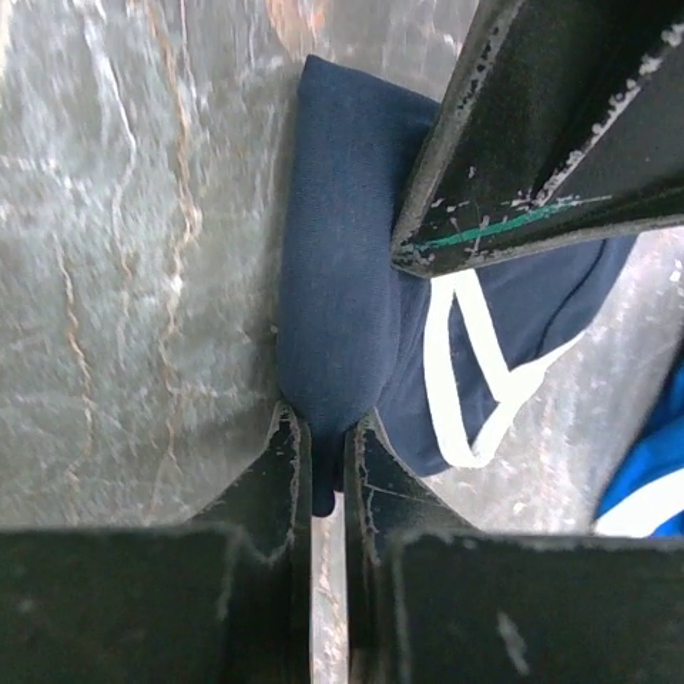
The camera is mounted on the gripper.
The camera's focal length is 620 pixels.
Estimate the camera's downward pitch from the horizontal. 43°
